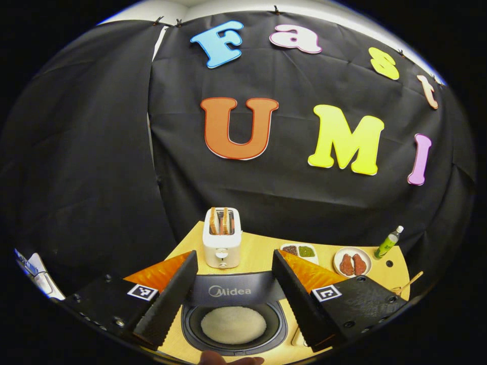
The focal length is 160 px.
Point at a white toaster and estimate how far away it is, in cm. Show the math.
Location: (222, 238)
Opposite edges: (202, 238), (241, 238)
Size in the image = 241 - 202 = 39 px
True size: about 11.0 cm
Distance from the camera = focal length * true size / size in the image = 160 * 11.0 / 39 = 45.1 cm
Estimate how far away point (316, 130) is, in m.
0.550
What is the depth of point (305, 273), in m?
0.096
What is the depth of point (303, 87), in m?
0.489
